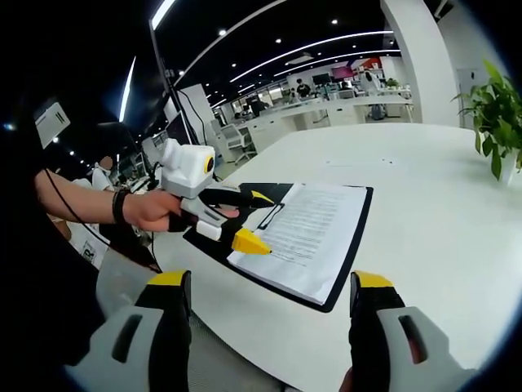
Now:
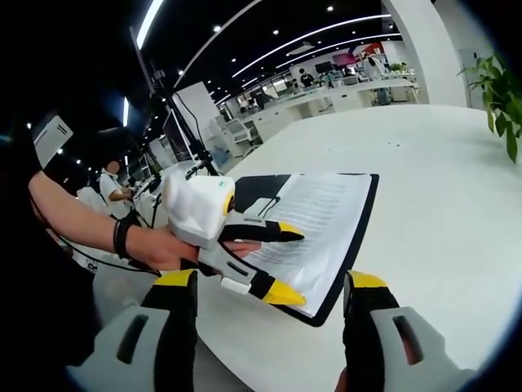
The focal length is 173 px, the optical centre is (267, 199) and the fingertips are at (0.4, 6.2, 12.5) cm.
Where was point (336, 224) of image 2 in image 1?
[336, 227]
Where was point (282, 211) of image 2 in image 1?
[287, 215]
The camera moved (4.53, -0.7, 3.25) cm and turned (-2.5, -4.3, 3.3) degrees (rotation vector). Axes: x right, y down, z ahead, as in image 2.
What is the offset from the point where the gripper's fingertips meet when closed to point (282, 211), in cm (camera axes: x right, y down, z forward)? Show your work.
In image 1: (287, 215)
Lens distortion: small
With the camera's turn undone = (287, 215) rotated by (2.5, 4.3, -3.3) degrees = (301, 206)
Parallax in x = 301 − 282 = 19 px
Pixels from centre = 301 − 267 = 34 px
Depth = (focal length × move right − pixels from centre × move ahead) ÷ parallax = (173 × 4.53 − 34 × 3.25) ÷ 19 = (783.69 − 110.5) ÷ 19 = 673.19 ÷ 19 = 35.4 cm
Right of the camera = (x − centre x) × depth ÷ focal length = (282 − 267) × 35.4 ÷ 173 = 3.1 cm
Down from the camera = (y − centre y) × depth ÷ focal length = (211 − 199) × 35.4 ÷ 173 = 2.5 cm
From the fingertips = (right, down, depth) − fingertips = (3.1, 2.5, 35.4) − (0.4, 6.2, 12.5) = (2.7, -3.7, 22.9) cm
Between the fingers? no
